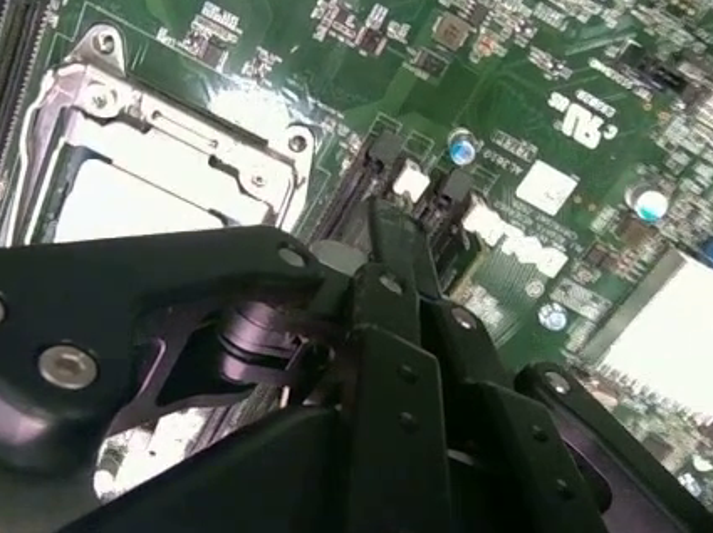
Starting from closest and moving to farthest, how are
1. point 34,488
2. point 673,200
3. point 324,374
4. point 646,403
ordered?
point 34,488
point 324,374
point 673,200
point 646,403

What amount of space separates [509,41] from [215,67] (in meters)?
0.076

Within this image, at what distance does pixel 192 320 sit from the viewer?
3.99 inches

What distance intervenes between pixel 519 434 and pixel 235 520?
0.045 m

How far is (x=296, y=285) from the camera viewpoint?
11.9cm

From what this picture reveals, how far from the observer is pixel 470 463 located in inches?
3.83

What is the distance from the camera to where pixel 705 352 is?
0.199m

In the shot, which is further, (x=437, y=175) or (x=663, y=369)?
(x=663, y=369)

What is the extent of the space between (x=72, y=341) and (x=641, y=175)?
0.159 meters

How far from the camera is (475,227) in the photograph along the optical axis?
17.0 centimetres

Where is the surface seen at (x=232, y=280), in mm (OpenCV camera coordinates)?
(-20, 2, 104)

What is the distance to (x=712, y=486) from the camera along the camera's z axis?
0.769ft

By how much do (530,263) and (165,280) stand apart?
0.130 meters

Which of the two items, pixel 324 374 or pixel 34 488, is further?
pixel 324 374

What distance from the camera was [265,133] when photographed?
0.180 meters

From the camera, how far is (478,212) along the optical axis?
16.8 cm

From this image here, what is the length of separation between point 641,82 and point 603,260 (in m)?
0.051

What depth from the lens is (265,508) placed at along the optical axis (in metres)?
0.071

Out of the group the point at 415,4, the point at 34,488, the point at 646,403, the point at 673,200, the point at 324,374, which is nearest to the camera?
the point at 34,488

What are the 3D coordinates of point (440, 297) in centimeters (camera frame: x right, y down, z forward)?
(1.8, 0.7, 14.6)

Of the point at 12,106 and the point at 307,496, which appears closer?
the point at 307,496

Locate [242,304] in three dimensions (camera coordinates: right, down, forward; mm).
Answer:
(-19, 6, 110)

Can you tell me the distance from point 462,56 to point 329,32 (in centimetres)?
3.4
